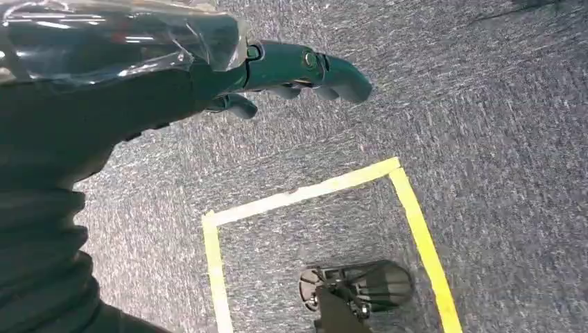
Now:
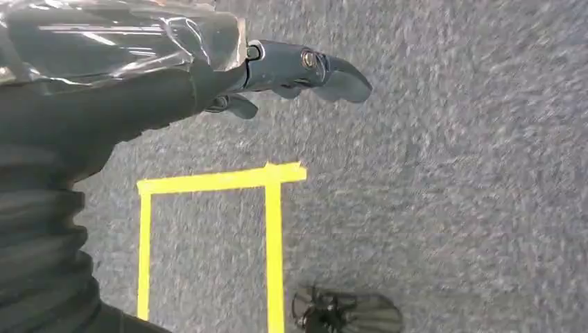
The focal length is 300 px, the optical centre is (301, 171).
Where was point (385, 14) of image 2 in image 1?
out of view
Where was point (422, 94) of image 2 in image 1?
[381, 48]
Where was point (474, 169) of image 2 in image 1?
[441, 108]
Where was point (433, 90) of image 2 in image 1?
[390, 43]
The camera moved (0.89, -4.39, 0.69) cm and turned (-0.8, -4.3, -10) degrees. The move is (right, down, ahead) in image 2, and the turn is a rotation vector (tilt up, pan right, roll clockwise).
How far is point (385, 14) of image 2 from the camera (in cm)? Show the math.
Match in image 1: out of view, so can't triangulate
Estimated depth ≈ 35.0 cm
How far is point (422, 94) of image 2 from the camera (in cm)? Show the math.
Match in image 1: (381, 48)
Lens distortion: small
Without the rotation = (381, 48) rotated by (0.8, 4.3, 10) degrees = (427, 58)
Disparity in y = 58 − 94 = -36 px
Pixels from centre = 58 − 171 = -113 px
Depth = (focal length × move down − pixels from centre × move ahead) ÷ disparity = (300 × (-4.39) − (-113) × 0.69) ÷ (-36) = (-1317 − (-77.97)) ÷ (-36) = -1239.03 ÷ (-36) = 34.4 cm
